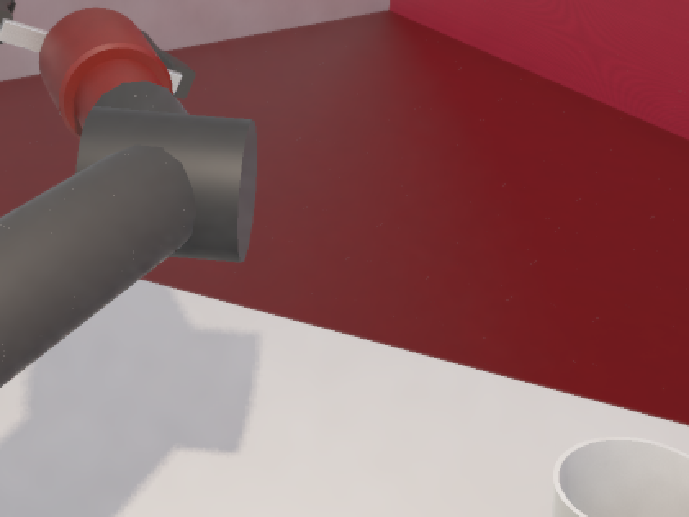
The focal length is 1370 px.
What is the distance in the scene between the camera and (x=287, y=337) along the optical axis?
1.036 metres

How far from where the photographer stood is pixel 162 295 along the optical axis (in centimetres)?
108.3

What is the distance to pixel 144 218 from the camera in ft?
2.072

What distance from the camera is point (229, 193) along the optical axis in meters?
0.676

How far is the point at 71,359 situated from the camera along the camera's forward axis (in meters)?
0.992
